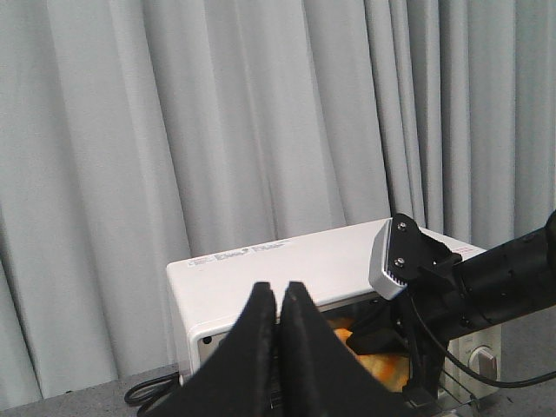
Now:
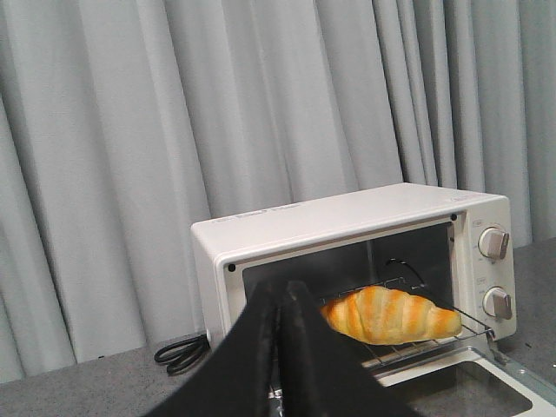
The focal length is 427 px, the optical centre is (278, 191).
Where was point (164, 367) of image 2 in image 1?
[135, 409]
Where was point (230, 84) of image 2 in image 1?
[213, 107]
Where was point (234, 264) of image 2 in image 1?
[210, 336]
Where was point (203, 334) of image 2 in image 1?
[177, 371]
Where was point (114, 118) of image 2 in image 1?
[86, 141]
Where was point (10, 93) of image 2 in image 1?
out of view
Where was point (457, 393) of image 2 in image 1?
out of view
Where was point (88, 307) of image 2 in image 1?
[55, 342]
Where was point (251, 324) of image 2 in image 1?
on the gripper
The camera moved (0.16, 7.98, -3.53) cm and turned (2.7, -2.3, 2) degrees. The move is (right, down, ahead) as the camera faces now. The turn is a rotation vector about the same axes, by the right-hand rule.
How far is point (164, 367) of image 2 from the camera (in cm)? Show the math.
In image 1: (135, 409)
Lens distortion: small
Without the rotation = (135, 409) rotated by (-2.7, 2.3, -2) degrees = (159, 437)
Disparity in y = 437 − 367 = 70 px
Pixels from centre = 437 − 191 = 246 px
Depth = (focal length × move down − pixels from centre × move ahead) / disparity = (427 × 7.98 − 246 × (-3.53)) / 70 = (3407.46 − (-868.38)) / 70 = 4275.84 / 70 = 61.1 cm
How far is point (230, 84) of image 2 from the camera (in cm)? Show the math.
In image 1: (213, 107)
Lens distortion: small
Without the rotation = (213, 107) rotated by (-2.7, 2.3, -2) degrees = (228, 130)
Disparity in y = 130 − 84 = 46 px
Pixels from centre = 130 − 191 = -61 px
Depth = (focal length × move down − pixels from centre × move ahead) / disparity = (427 × 7.98 − (-61) × (-3.53)) / 46 = (3407.46 − 215.33) / 46 = 3192.13 / 46 = 69.4 cm
